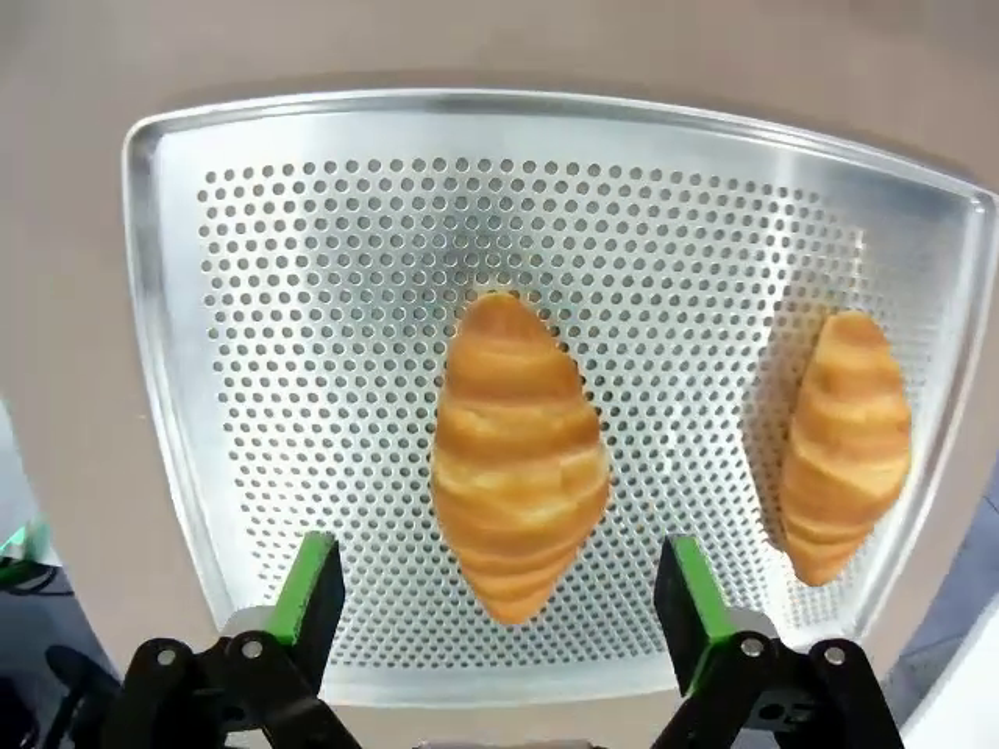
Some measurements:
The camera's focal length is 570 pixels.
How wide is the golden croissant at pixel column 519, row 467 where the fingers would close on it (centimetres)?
Maybe 6.4cm.
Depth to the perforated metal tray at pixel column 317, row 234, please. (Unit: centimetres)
I'd say 19.8cm.
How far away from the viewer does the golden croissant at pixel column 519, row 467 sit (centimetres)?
Looks like 19.0cm.
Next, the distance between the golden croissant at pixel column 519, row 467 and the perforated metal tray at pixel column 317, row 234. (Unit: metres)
They're about 0.112m apart.
